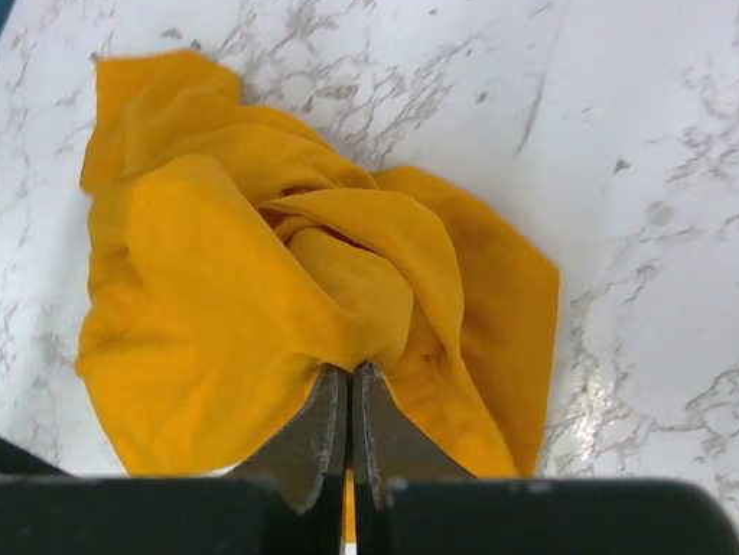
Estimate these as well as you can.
Tell me the distance from the viewpoint to point (x=124, y=91). Tell me briefly.
Around 37.1 centimeters.

How do point (x=350, y=81) and point (x=663, y=142) compare, which is closer to the camera? Answer in a sentence.
It looks like point (x=663, y=142) is nearer.

What's the spatial distance between point (x=292, y=308) and point (x=663, y=142)? Answer in a sentence.
I'd say 23.6 centimeters.

